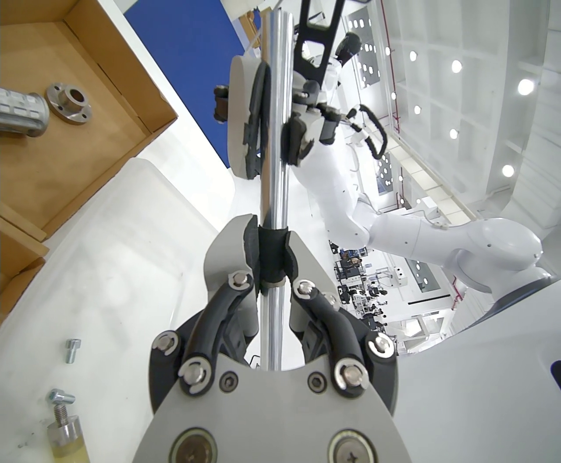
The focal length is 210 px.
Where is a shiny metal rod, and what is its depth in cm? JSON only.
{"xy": [277, 202], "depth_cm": 12.1}
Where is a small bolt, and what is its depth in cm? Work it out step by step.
Pixel: (72, 350)
Edge pixels: (73, 338), (73, 363)
Size in the image = 363 - 338 = 25 px
Real size ≈ 2.3 cm
Depth = focal length · real size / size in the image = 210 · 2.3 / 25 = 19.3 cm
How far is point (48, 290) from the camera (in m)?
0.19
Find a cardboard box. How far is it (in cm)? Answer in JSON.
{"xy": [110, 100], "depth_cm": 32.0}
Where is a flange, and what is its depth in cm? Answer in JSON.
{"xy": [68, 102], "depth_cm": 23.7}
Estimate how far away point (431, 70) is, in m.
4.65
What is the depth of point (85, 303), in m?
0.21
